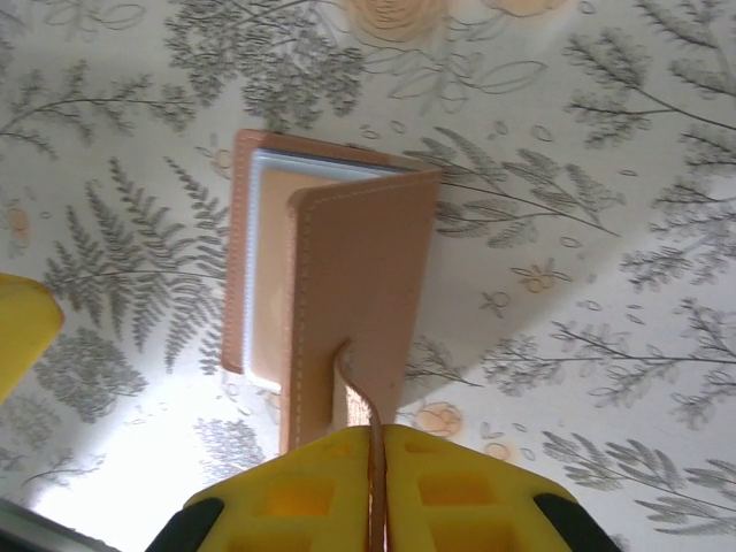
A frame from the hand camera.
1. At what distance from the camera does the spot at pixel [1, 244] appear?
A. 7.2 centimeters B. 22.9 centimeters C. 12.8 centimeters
B
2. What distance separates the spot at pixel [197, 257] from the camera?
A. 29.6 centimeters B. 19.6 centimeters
B
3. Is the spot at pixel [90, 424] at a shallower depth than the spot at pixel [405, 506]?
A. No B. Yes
A
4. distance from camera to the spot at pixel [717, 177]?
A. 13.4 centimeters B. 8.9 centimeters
A
